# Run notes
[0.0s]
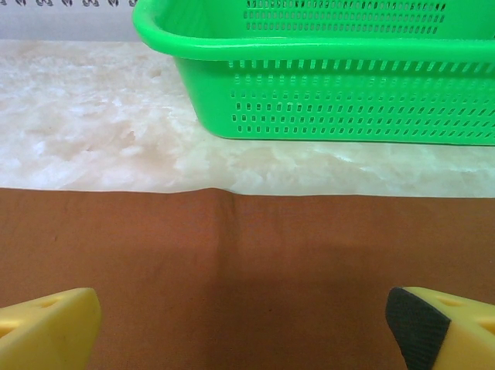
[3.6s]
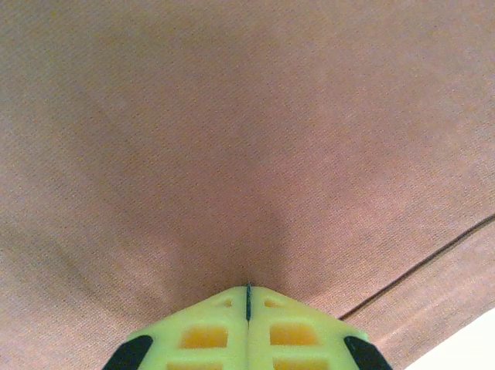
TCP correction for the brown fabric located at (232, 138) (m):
0.00 left, then 0.05 up
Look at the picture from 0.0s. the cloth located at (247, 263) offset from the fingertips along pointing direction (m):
0.08
